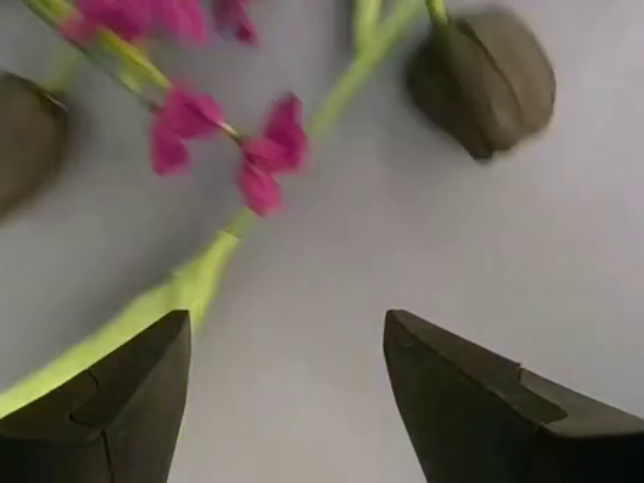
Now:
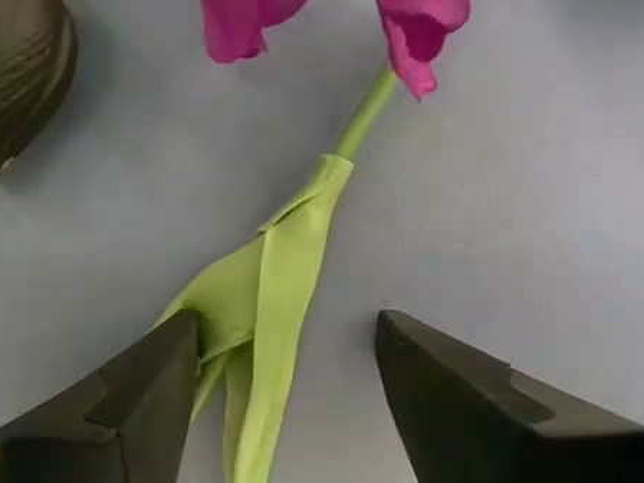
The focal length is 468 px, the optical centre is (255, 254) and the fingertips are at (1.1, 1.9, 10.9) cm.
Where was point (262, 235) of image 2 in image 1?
[175, 278]
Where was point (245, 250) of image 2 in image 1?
[166, 288]
